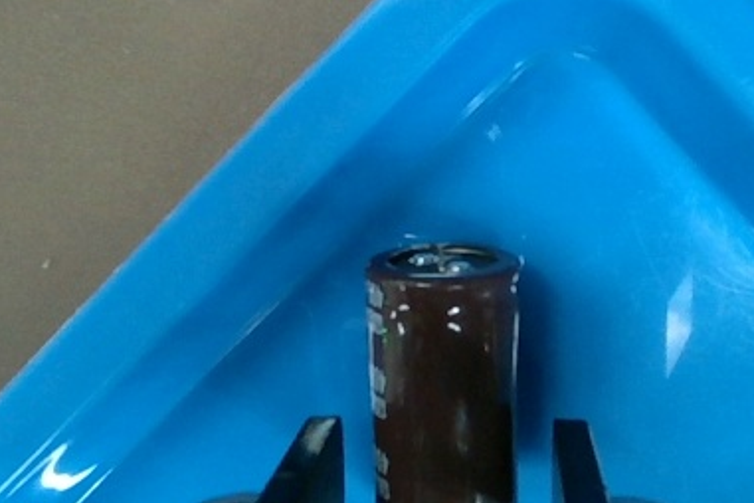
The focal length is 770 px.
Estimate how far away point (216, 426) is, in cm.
17.2
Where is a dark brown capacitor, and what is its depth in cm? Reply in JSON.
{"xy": [442, 406], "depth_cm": 13.9}
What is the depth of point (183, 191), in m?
0.167
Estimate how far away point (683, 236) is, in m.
0.160
